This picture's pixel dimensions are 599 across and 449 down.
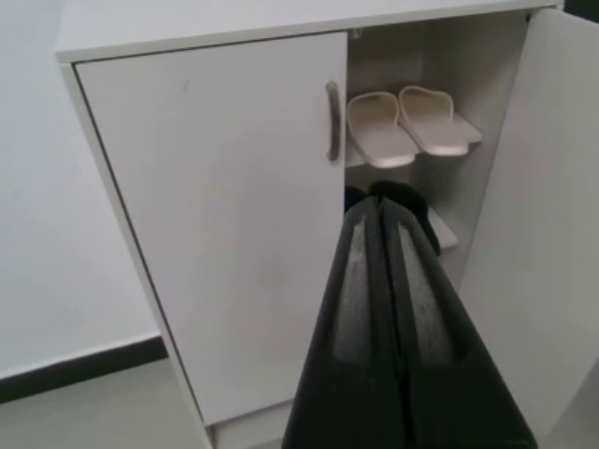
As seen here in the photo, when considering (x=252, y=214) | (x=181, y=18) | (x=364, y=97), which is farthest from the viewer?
(x=364, y=97)

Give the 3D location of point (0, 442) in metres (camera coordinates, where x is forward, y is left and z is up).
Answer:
(0.816, 0.484, -0.355)

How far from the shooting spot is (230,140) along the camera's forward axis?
409mm

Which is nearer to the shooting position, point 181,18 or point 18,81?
point 181,18

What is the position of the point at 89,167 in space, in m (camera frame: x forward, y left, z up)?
(0.647, 0.269, 0.074)

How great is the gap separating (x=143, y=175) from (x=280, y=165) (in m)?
0.12

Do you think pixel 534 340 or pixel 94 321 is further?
pixel 94 321

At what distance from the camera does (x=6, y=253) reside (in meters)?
0.70

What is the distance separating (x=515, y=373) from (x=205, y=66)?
1.888ft

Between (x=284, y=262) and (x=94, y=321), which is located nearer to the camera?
(x=284, y=262)

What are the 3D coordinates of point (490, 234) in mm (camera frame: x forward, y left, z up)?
(614, -251, -13)

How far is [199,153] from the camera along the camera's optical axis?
40.8 centimetres

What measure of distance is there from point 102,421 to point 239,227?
55.8cm

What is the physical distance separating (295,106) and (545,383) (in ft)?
1.59

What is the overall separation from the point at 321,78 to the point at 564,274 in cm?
34.3

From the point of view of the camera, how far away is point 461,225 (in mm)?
679

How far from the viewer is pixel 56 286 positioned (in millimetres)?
753

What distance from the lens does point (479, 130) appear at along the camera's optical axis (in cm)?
58.6

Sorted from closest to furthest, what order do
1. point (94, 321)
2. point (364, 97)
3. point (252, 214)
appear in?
1. point (252, 214)
2. point (364, 97)
3. point (94, 321)

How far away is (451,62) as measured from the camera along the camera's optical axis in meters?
0.61

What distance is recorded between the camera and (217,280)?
0.51 meters

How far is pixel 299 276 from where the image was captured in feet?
1.78

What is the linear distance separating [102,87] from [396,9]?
0.753 feet
